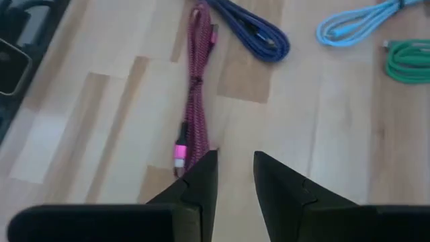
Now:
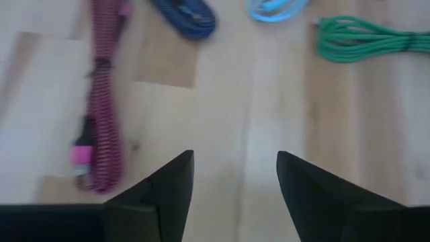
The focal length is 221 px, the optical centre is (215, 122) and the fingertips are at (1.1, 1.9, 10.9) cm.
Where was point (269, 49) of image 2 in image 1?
[336, 70]
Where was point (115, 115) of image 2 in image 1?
[204, 122]
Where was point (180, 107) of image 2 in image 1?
[255, 118]
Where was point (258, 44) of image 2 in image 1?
[325, 66]
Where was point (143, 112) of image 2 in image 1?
[224, 121]
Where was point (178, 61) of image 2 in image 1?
[254, 79]
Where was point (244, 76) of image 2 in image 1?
[312, 94]
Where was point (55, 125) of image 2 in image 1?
[158, 127]
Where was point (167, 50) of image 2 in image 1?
[244, 69]
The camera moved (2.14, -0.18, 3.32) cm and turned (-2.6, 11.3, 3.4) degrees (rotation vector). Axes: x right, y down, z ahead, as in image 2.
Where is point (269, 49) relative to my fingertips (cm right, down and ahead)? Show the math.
In image 1: (336, 70)
Lens distortion: small, but the parallax is too slight for a reliable depth
Depth by eye ≈ 17.8 cm
Right of the camera = (x − centre x) × depth / focal length = (269 − 215) × 17.8 / 221 = 4.3 cm
Down from the camera = (y − centre y) × depth / focal length = (49 − 122) × 17.8 / 221 = -5.9 cm
From the fingertips = (right, down, depth) − fingertips = (4.3, -5.9, 17.8) − (1.1, 1.9, 10.9) = (3.2, -7.8, 6.9) cm
If I closed now, would that point be between the fingertips? no
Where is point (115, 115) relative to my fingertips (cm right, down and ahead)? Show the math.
In image 1: (204, 122)
Lens distortion: small
Corrected for the turn = (204, 122) rotated by (2.6, -11.3, -3.4) degrees = (159, 114)
Parallax in x = 159 − 115 = 44 px
Pixels from centre = 159 − 215 = -56 px
Depth = (focal length × move right − pixels from centre × move ahead) / parallax = (221 × 2.14 − (-56) × 3.32) / 44 = (472.94 − (-185.92)) / 44 = 658.86 / 44 = 15.0 cm
Right of the camera = (x − centre x) × depth / focal length = (115 − 215) × 15.0 / 221 = -6.8 cm
Down from the camera = (y − centre y) × depth / focal length = (115 − 122) × 15.0 / 221 = -0.5 cm
From the fingertips = (right, down, depth) − fingertips = (-6.8, -0.5, 15.0) − (1.1, 1.9, 10.9) = (-7.9, -2.4, 4.1) cm
If I closed now, would that point be between the fingertips? no
